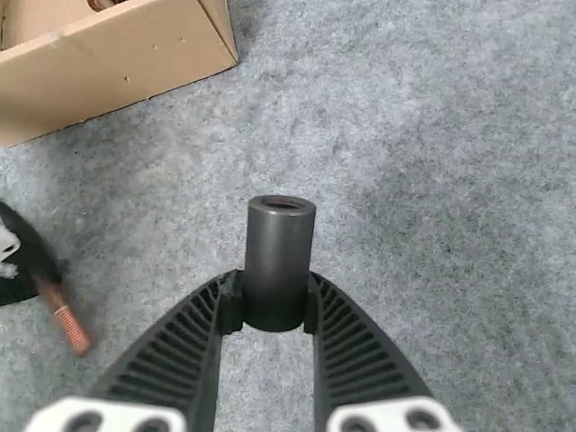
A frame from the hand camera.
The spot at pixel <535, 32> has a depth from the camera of 228 millimetres.
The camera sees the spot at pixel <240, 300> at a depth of 120 millimetres.
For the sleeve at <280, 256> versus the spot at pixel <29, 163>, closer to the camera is the sleeve at <280, 256>.
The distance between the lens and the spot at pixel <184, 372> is 88 millimetres.
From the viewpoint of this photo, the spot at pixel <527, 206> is 204 millimetres away.
